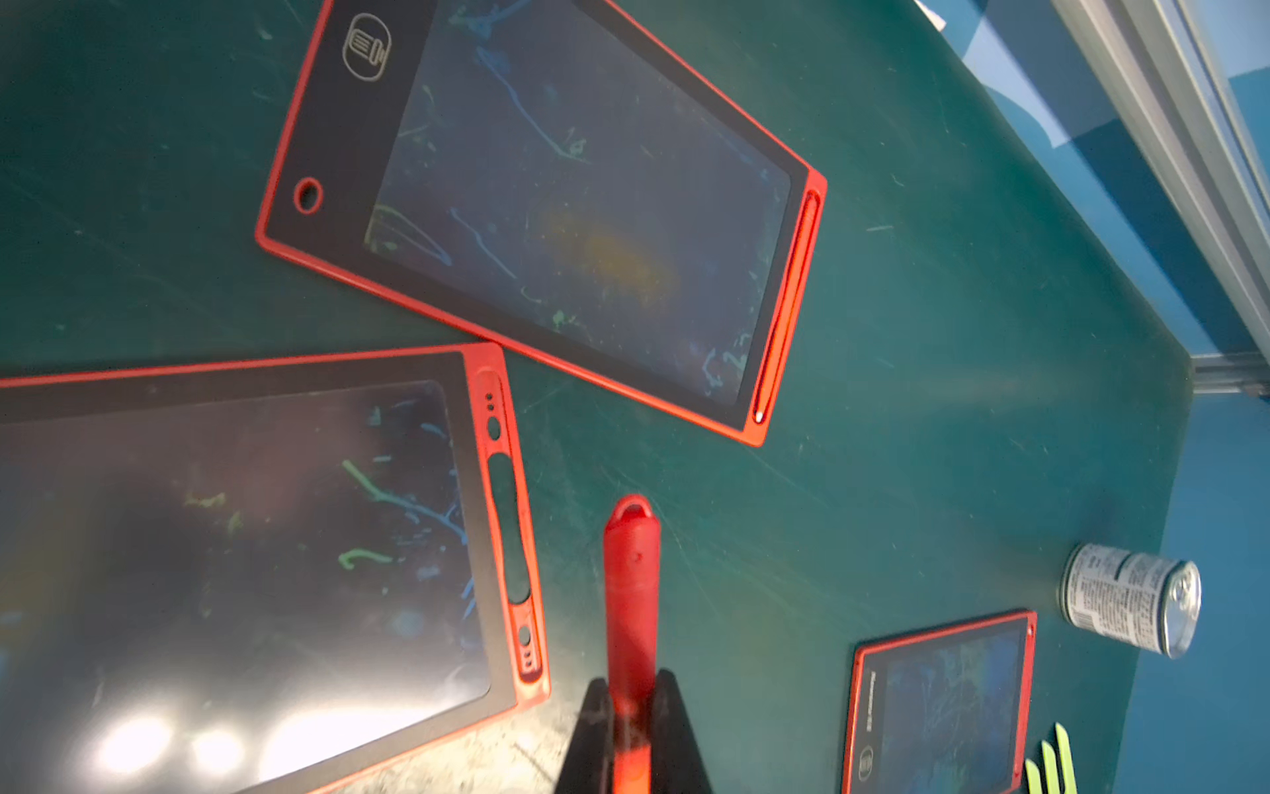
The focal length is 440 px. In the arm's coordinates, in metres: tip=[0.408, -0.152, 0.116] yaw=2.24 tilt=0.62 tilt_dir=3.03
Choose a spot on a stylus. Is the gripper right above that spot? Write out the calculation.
Stylus: at (632, 584)
Going straight down, the gripper lands at: (522, 554)
Error right in the picture ≈ -0.005 m (measured in the arm's xy plane; from this camera angle, the point appears right of the landing spot)
Error up in the picture ≈ 0.024 m (measured in the arm's xy plane; from this camera angle, the point appears below the landing spot)
Picture right, in the arm's axes = (cos(yaw), sin(yaw)) = (cos(2.24), sin(2.24)) = (-0.620, 0.784)
Picture up, in the arm's axes = (-sin(yaw), cos(yaw)) = (-0.784, -0.620)
Move = error right × picture right + error up × picture up = -0.005 × (-0.620, 0.784) + 0.024 × (-0.784, -0.620) = (-0.016, -0.019) m
Target = tip + move = (0.408, -0.152) + (-0.016, -0.019) = (0.392, -0.171) m
Length of the move = √((-0.016)² + (-0.019)²) = 0.025 m
Lined up (within 0.02 m)? 0.025 ≥ 0.02, so no
